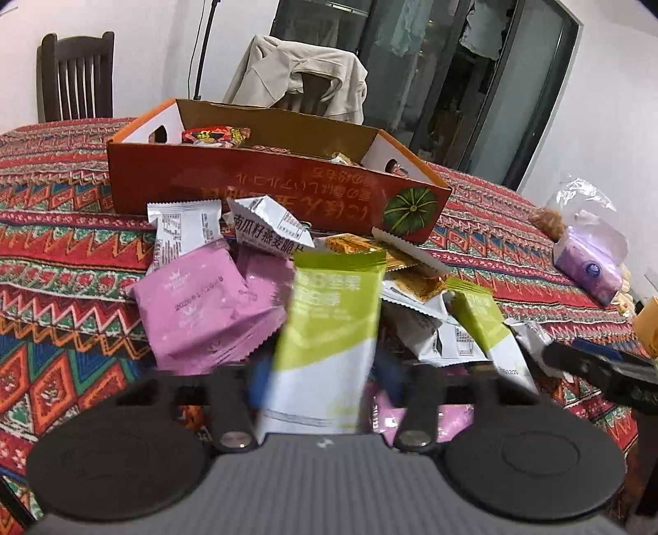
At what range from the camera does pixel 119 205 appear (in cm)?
22.6

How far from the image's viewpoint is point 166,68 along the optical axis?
1.306 metres

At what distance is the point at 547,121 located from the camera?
1911 mm

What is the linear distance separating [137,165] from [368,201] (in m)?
0.207

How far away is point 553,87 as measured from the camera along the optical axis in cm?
170.7

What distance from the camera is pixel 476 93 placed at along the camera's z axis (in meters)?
2.744

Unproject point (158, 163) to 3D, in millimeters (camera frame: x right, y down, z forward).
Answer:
(-137, -90, 211)

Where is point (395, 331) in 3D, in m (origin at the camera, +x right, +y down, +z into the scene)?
(0.043, 0.036, 0.190)

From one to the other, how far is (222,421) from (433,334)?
13.6 centimetres

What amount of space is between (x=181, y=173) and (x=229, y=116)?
223 mm

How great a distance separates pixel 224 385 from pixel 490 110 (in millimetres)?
2575

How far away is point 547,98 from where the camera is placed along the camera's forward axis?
5.821 ft

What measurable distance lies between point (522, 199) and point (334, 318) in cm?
84.2

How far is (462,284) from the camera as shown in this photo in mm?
245

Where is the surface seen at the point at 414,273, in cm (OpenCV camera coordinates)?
(6.5, -0.1, 22.3)

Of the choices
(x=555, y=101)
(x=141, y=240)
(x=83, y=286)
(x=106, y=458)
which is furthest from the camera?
(x=555, y=101)

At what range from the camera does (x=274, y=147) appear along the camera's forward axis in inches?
17.02

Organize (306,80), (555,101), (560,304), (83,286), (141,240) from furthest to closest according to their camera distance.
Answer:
(555,101), (306,80), (560,304), (141,240), (83,286)

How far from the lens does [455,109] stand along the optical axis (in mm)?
3128

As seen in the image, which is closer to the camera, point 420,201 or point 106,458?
point 106,458

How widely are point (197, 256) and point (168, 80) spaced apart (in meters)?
1.847

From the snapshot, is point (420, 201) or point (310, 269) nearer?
point (310, 269)

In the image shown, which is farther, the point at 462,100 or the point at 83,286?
the point at 462,100
